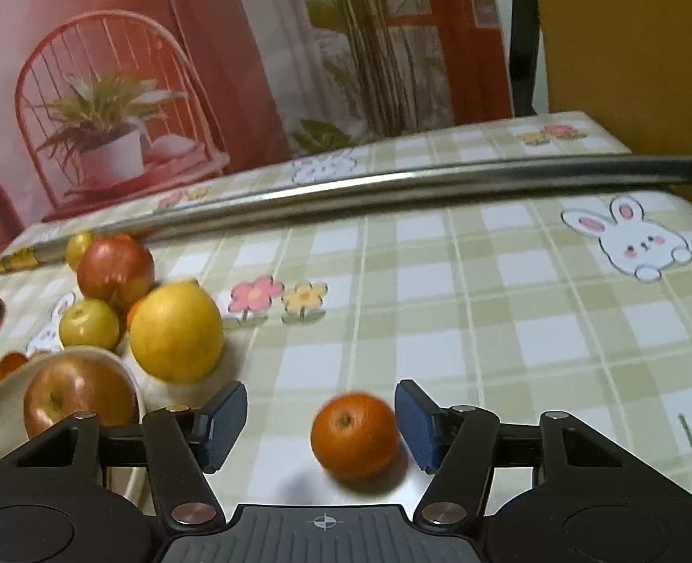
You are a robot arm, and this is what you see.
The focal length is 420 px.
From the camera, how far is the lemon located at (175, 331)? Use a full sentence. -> The lemon located at (175, 331) sits 8 inches from the camera.
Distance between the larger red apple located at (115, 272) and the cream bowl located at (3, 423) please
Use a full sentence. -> From the larger red apple located at (115, 272) to the cream bowl located at (3, 423) it is 6 inches.
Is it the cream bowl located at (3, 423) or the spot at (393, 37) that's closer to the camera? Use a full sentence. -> Between the cream bowl located at (3, 423) and the spot at (393, 37), the lens is nearest to the cream bowl located at (3, 423).
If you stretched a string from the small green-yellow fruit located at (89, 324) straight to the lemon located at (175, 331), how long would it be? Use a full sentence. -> In the real scene, the small green-yellow fruit located at (89, 324) and the lemon located at (175, 331) are separated by 4 inches, point to point.
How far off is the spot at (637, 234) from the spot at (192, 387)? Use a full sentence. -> The spot at (637, 234) lies at a distance from the spot at (192, 387) of about 12 inches.
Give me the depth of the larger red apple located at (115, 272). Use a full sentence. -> The larger red apple located at (115, 272) is at a depth of 12 inches.
